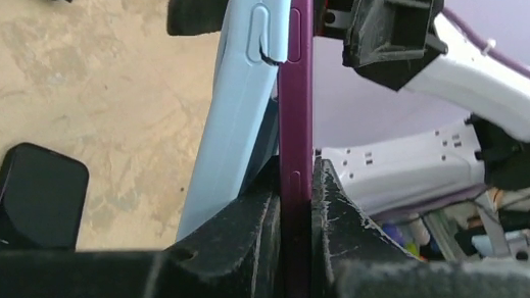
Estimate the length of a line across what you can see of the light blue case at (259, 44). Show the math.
Real size ≈ 1.4 cm
Edge pixels: (221, 38), (287, 49)
Size in pixels = √((287 − 221)² + (49 − 38)²) = 67 px
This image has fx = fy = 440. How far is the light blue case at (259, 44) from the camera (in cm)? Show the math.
Depth = focal length × real size ÷ size in pixels = 440 × 1.4 ÷ 67 = 9.2 cm
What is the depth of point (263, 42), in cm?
8.8
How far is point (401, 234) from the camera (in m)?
1.052
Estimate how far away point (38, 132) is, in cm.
41.0
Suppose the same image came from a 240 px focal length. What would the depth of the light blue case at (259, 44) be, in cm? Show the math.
Depth = focal length × real size ÷ size in pixels = 240 × 1.4 ÷ 67 = 5.0 cm
